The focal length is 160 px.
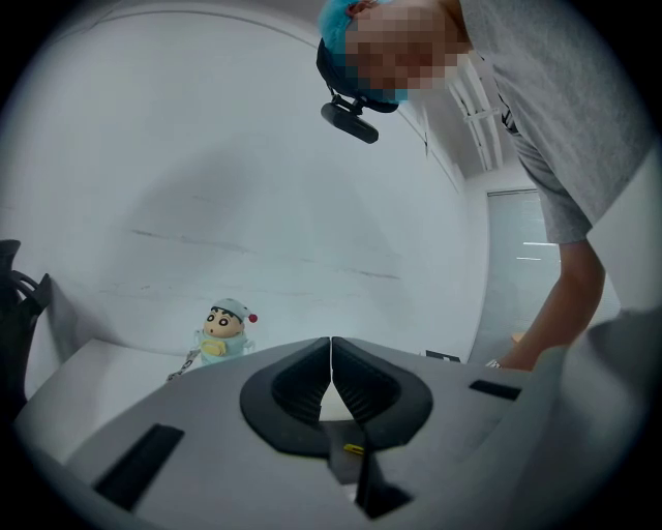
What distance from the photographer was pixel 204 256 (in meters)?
0.33

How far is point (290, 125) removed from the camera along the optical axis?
407 mm

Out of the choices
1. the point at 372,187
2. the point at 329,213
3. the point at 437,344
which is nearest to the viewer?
the point at 329,213

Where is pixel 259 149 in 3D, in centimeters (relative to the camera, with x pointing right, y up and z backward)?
(-20.6, 33.5, -37.1)

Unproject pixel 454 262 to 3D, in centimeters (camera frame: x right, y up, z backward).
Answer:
(116.9, 2.0, -124.2)

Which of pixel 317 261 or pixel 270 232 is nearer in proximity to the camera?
pixel 270 232

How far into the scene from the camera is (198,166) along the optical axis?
0.29 meters

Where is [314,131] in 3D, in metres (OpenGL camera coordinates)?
(-0.053, 0.472, -0.457)

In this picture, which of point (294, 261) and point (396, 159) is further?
point (396, 159)

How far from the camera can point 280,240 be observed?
43.8cm

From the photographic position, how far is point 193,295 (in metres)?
0.32

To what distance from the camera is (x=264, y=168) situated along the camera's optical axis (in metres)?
0.39

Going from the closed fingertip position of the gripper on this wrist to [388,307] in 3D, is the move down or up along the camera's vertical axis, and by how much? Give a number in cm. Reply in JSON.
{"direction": "down", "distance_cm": 16.0}

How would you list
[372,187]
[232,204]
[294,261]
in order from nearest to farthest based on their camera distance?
[232,204] < [294,261] < [372,187]

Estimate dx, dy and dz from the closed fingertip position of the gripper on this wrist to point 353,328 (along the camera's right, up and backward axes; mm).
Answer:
(88, -211, -504)

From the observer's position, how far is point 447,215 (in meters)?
1.11

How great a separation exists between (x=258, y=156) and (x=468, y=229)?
2224 mm

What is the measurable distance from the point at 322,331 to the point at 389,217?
0.57 m

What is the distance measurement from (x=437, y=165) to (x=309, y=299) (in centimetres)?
144.0

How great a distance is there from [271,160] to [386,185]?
0.52 meters

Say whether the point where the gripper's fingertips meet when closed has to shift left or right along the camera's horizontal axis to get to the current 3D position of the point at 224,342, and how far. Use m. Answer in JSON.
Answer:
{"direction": "left", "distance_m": 0.165}

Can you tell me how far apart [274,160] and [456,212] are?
5.524 feet

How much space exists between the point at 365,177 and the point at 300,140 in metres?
0.30

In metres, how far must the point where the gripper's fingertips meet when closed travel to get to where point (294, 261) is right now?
0.38

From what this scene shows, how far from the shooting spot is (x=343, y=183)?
542mm

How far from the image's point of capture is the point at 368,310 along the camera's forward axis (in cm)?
65.3

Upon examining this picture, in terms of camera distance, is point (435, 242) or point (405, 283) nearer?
point (405, 283)
